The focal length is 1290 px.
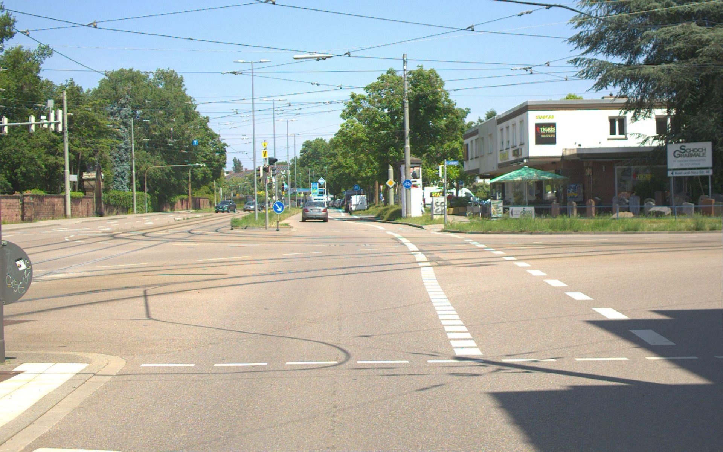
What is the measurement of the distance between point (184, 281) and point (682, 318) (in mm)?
10882

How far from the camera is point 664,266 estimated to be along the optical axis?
26685mm

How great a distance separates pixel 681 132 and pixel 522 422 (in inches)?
2401

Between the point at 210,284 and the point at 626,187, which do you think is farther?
the point at 626,187

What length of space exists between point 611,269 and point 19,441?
19.0m

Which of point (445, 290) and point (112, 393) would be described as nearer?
point (112, 393)

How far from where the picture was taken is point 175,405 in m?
9.79

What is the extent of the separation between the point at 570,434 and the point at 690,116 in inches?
2331

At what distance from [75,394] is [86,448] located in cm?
214

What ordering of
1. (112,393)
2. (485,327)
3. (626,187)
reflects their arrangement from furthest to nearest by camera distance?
(626,187) > (485,327) > (112,393)

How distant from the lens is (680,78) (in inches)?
2393

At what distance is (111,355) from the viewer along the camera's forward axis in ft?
41.8

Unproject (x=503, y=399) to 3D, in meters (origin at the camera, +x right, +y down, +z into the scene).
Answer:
(1.10, 1.35, 9.80)

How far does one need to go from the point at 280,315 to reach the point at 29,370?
5.64 metres

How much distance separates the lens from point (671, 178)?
6900 cm

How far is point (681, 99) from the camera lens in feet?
211

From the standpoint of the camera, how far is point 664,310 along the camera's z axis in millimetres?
16981

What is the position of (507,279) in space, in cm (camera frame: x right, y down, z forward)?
(268, 105, 2331)

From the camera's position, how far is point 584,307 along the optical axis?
57.1ft

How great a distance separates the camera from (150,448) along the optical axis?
26.7ft

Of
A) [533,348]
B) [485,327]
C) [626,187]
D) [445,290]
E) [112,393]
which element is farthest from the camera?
[626,187]

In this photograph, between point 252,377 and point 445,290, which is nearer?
point 252,377

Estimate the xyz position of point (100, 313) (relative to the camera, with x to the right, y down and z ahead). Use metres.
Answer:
(-3.45, 1.22, 17.21)
